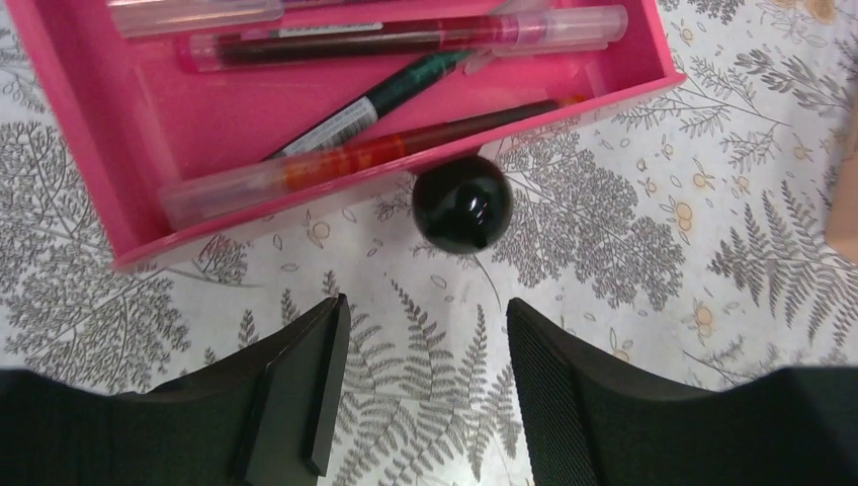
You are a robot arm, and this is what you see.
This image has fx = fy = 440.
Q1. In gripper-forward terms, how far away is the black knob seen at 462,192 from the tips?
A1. 0.9 centimeters

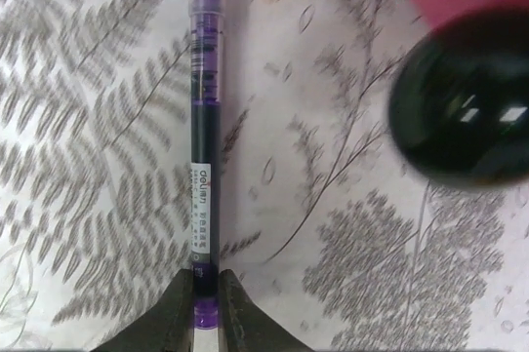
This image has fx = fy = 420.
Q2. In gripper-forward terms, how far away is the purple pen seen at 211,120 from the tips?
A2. 2.9 centimeters

